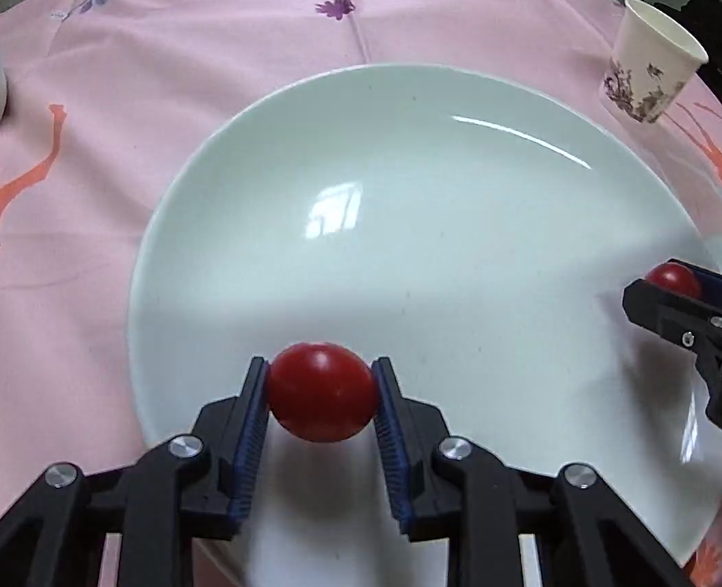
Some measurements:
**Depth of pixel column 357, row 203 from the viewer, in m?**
0.180

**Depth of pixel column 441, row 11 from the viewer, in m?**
0.274

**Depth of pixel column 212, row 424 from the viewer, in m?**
0.088

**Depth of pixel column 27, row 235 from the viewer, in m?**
0.152

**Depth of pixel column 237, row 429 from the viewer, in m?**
0.086

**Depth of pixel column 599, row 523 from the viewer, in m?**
0.058

